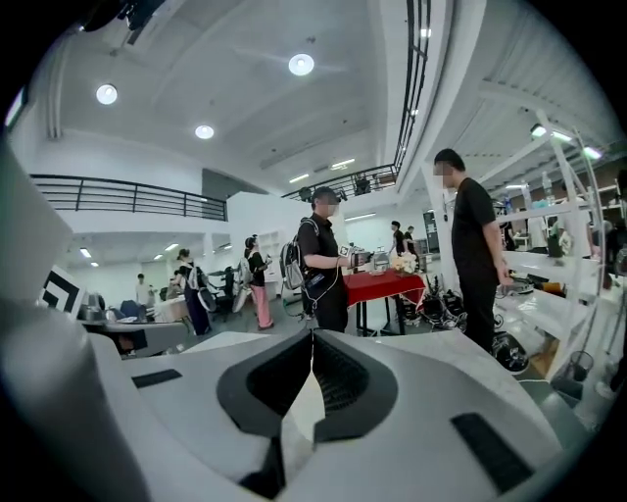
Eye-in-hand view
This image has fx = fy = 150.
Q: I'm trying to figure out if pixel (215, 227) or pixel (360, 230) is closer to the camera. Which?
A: pixel (215, 227)
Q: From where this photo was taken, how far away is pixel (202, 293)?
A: approx. 2.18 metres
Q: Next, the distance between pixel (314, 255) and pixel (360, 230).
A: approx. 4.79 metres
